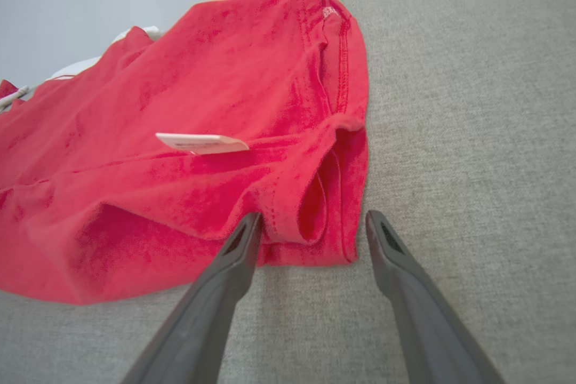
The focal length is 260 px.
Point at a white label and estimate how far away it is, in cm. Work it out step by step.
Position in the image: (202, 144)
Endpoints: (164, 143), (247, 145)
Span in pixels = √((247 - 164)² + (145 - 143)²) = 83 px
Real span ≈ 4.4 cm
Distance from the camera = focal length · real span / span in pixels = 260 · 4.4 / 83 = 13.8 cm
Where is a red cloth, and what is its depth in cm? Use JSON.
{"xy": [114, 209], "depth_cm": 13.8}
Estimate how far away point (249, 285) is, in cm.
9.3
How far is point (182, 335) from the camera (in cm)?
6.1
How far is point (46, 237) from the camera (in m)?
0.14
